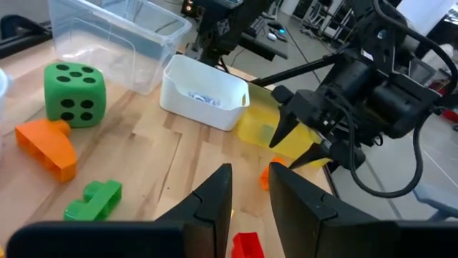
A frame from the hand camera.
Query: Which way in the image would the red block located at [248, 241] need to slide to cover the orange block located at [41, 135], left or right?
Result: Left
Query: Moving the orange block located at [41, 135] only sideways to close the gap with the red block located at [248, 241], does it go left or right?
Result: Right
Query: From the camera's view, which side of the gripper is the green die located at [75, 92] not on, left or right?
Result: Right
